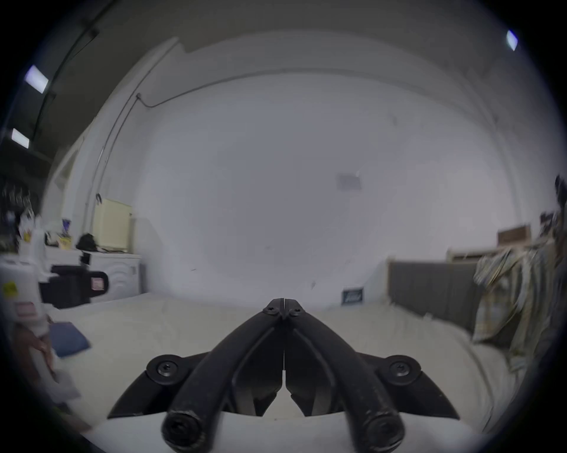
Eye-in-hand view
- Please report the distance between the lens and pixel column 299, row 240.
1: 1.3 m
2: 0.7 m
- 1: 1.3 m
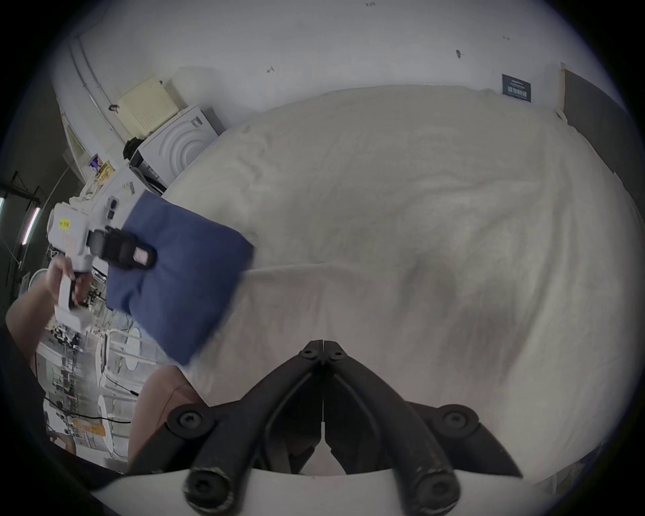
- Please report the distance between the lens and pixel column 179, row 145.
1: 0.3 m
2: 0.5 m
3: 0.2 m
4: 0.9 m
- 4: 0.9 m
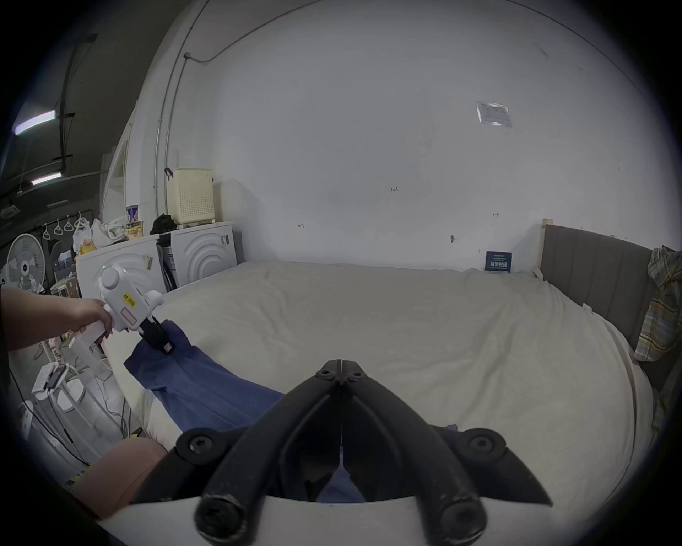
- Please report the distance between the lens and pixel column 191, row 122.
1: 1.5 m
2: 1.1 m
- 1: 1.5 m
